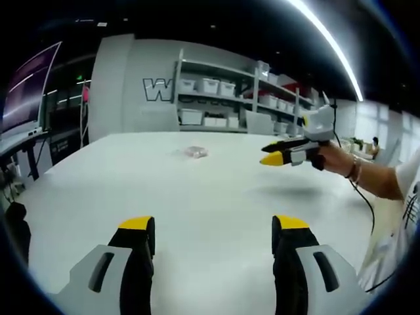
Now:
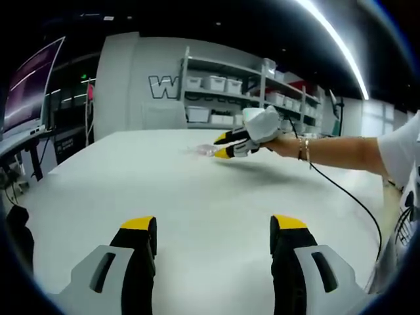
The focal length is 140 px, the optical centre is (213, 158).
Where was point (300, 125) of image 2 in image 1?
[294, 126]
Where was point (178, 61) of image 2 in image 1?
[172, 64]
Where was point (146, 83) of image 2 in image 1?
[140, 85]
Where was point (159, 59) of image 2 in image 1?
[154, 61]
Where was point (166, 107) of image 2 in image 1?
[160, 109]
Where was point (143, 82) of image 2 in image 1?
[137, 84]
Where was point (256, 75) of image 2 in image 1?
[250, 78]
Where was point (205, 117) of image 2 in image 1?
[198, 120]
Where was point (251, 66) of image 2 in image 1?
[245, 69]
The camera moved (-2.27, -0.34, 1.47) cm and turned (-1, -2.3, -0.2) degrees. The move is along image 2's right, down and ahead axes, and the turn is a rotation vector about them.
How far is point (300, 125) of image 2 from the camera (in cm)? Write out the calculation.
In image 1: (294, 126)
Lens distortion: too large to triangulate
Estimated depth ≈ 309.7 cm
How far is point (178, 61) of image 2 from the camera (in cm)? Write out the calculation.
In image 1: (172, 64)
Lens distortion: too large to triangulate
Estimated depth ≈ 230.7 cm
